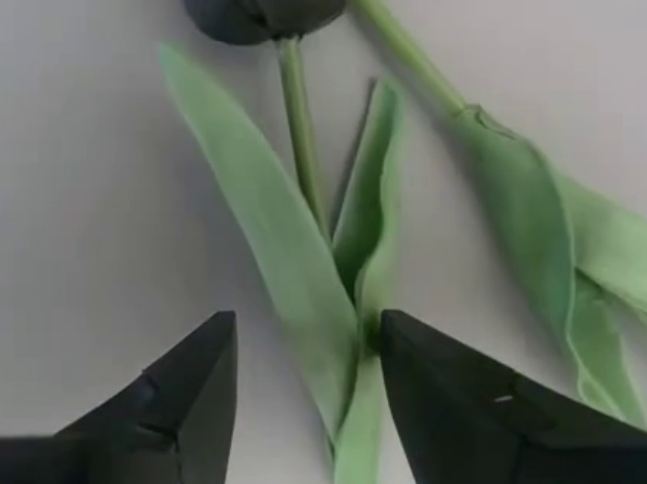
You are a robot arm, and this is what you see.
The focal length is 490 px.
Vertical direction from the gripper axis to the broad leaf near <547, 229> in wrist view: Up.
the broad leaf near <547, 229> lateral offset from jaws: 0.053 m to the right.
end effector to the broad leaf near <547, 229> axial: 0.007 m.
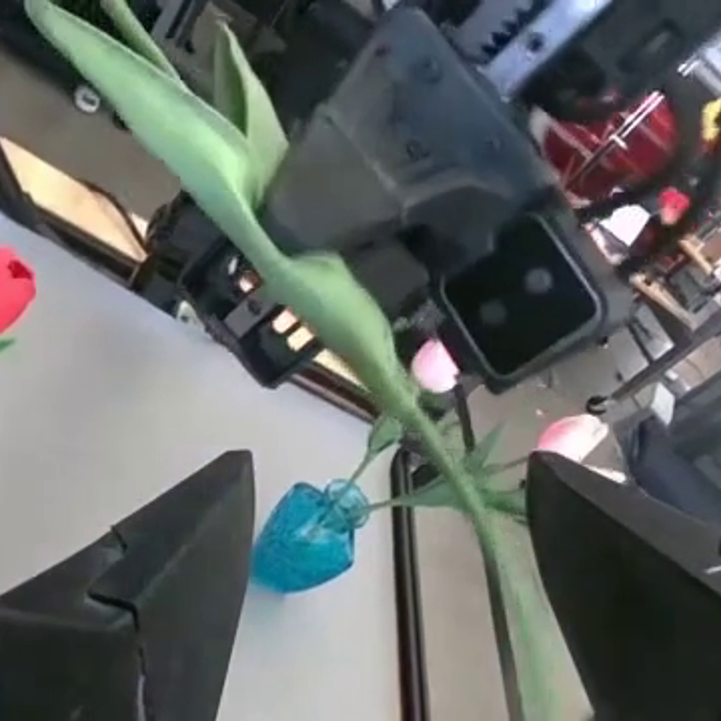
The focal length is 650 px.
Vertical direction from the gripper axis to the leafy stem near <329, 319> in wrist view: Up.
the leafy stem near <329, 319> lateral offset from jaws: 0.010 m to the left.
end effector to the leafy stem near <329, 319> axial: 0.032 m.
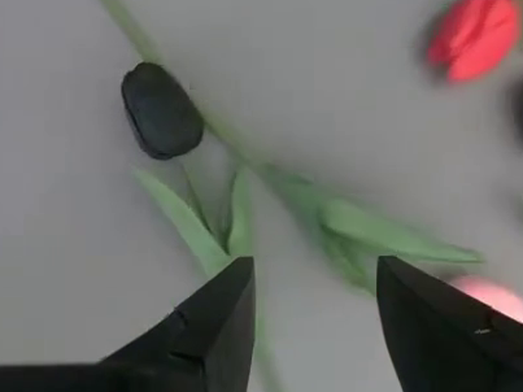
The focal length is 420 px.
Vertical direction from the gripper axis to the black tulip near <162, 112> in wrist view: Up.
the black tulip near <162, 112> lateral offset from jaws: 0.061 m to the left.
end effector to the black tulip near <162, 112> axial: 0.096 m.
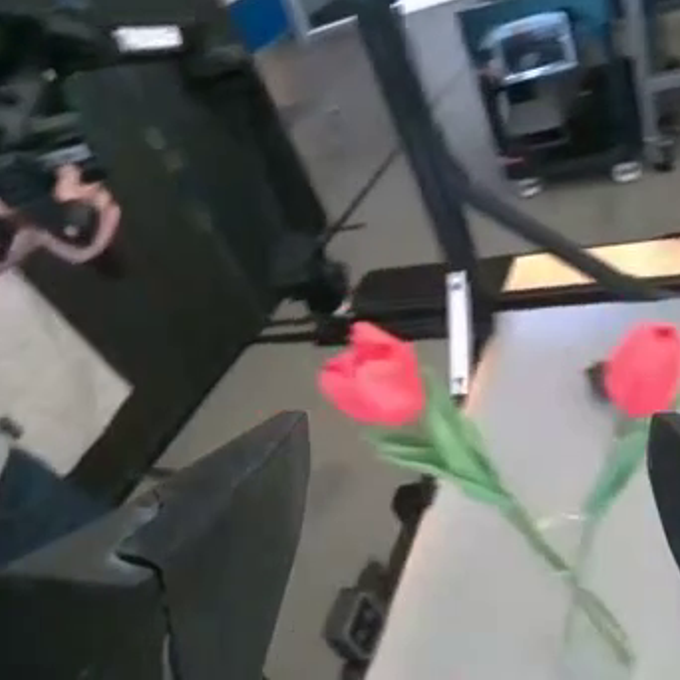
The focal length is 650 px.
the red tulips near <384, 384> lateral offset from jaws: 0.032 m to the left.
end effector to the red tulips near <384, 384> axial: 0.208 m.
